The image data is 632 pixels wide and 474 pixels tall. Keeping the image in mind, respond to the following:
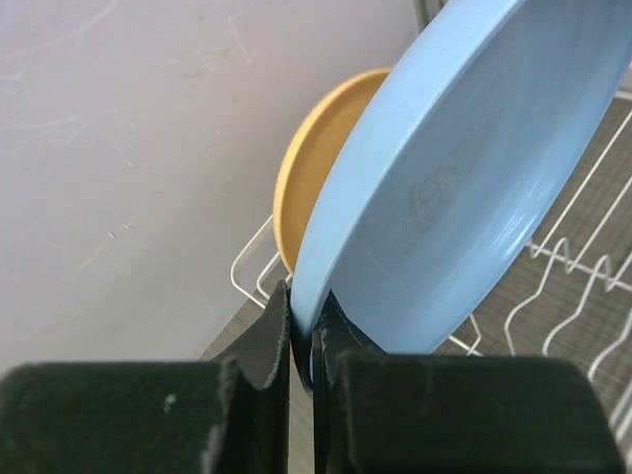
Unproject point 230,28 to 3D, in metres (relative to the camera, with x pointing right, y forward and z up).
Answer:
(-0.073, 0.351, 0.178)

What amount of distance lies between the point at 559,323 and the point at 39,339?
0.450 metres

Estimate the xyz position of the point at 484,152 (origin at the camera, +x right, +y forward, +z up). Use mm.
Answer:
(73, 178, 37)

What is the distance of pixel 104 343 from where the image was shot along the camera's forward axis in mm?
402

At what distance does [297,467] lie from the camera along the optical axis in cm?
37.0

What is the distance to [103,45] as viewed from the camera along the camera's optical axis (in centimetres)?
29.2

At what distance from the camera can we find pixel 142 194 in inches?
14.28

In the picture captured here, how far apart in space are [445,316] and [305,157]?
0.146 metres

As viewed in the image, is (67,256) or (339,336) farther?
(67,256)

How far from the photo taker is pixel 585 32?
0.517 ft

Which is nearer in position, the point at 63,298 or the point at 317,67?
the point at 63,298

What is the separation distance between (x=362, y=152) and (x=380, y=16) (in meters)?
0.439

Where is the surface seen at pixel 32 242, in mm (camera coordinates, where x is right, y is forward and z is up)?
(-221, 317, -4)

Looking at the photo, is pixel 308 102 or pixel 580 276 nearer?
pixel 580 276

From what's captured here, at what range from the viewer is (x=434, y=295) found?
8.67 inches

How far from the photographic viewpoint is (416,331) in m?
0.218

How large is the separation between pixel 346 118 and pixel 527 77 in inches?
6.29

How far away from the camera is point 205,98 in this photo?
0.364m

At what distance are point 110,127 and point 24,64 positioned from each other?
6.7 cm

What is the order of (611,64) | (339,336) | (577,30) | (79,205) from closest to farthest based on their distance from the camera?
(339,336)
(577,30)
(611,64)
(79,205)

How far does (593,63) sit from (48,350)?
1.456ft

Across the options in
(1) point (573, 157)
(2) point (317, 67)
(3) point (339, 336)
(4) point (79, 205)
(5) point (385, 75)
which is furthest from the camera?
(2) point (317, 67)

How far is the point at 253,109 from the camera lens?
403mm
